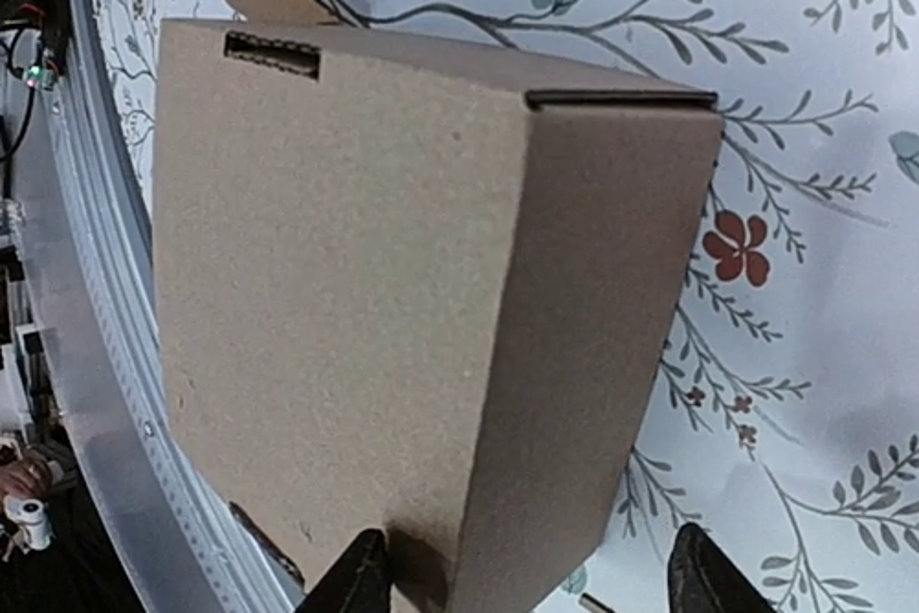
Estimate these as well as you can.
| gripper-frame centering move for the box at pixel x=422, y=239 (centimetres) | left by 1.3; up by 5.4 |
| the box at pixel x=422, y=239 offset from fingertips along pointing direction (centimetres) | 0.7 |
